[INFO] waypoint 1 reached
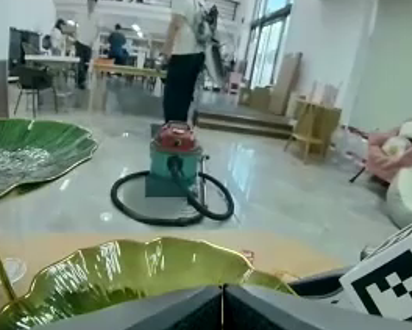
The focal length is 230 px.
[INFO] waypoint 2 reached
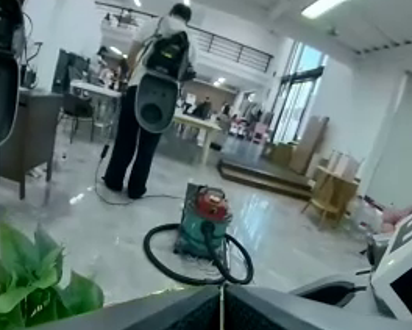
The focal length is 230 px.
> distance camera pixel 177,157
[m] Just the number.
4.08
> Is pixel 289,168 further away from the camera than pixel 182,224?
Yes
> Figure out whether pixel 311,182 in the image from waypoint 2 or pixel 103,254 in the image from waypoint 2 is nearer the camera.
pixel 103,254 in the image from waypoint 2
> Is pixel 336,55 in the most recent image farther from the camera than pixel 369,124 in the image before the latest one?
Yes
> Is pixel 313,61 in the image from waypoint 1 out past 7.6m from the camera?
No
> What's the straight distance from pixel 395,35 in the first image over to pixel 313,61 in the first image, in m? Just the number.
1.54
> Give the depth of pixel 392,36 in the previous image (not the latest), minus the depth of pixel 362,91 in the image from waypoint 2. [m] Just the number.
-1.10
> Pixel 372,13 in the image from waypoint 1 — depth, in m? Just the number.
2.64
